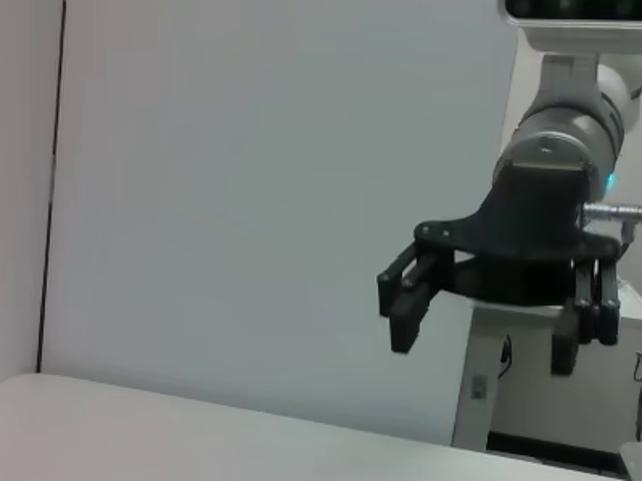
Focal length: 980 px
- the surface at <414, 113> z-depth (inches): 33
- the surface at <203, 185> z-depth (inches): 35
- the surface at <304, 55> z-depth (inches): 33
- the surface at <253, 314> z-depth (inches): 35
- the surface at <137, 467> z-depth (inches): 29
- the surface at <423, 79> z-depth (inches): 33
